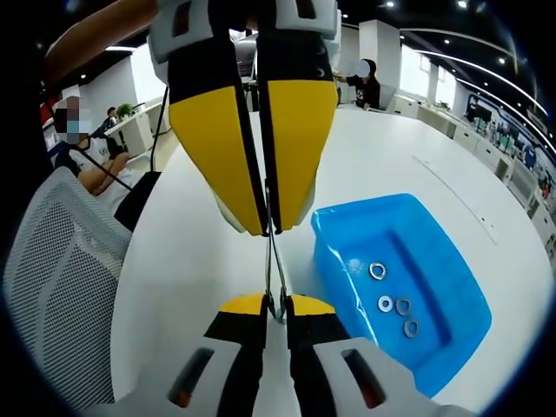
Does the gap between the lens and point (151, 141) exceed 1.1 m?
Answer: yes
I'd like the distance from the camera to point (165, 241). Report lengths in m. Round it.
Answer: about 0.19 m
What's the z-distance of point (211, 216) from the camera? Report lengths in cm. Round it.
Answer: about 22 cm
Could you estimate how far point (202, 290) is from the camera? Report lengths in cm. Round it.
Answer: about 15 cm
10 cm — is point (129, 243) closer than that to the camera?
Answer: no
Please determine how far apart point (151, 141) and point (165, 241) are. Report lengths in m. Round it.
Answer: about 3.69 m
